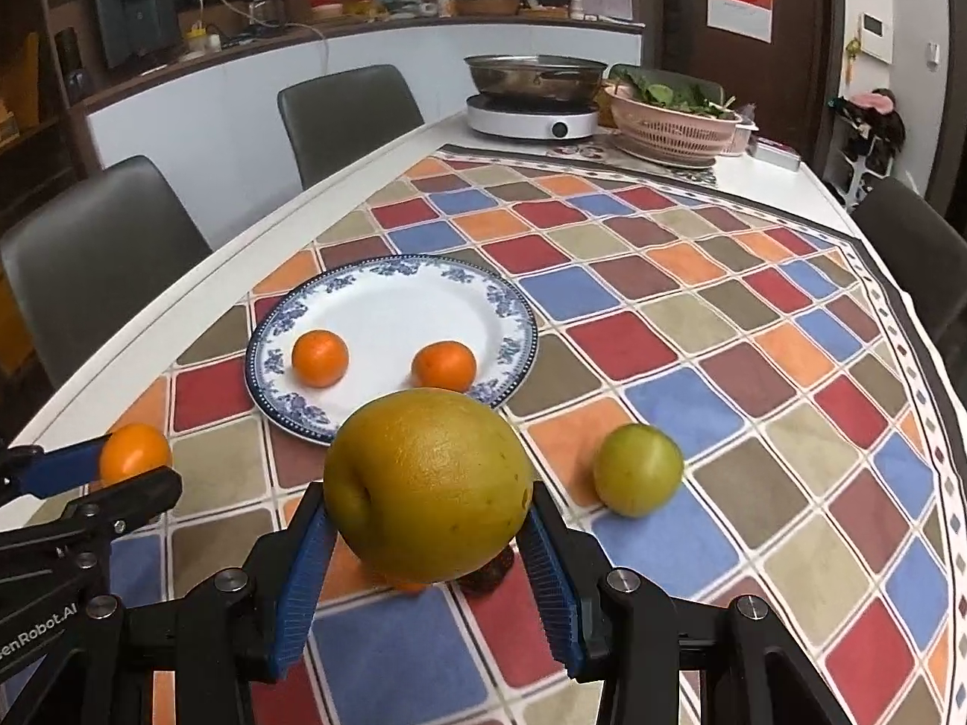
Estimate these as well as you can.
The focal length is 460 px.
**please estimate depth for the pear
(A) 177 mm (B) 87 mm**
B

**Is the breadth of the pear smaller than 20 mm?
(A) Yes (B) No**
B

